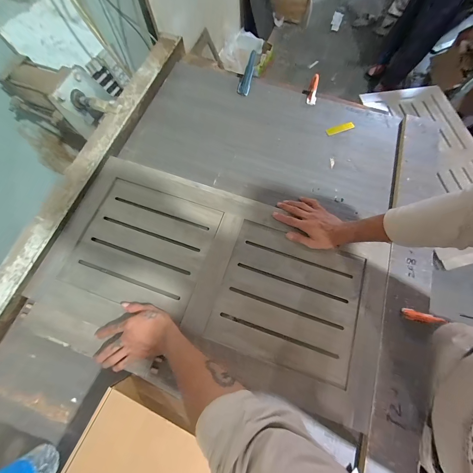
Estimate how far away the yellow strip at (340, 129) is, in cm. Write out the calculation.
Edge pixels: (325, 133), (354, 124)
Actual size ≈ 8.8 cm
Size in the image = √((354 - 325)² + (133 - 124)²) = 30 px
Focal length ≈ 220 px
Depth = focal length × actual size / size in the image = 220 × 8.8 / 30 = 64.5 cm
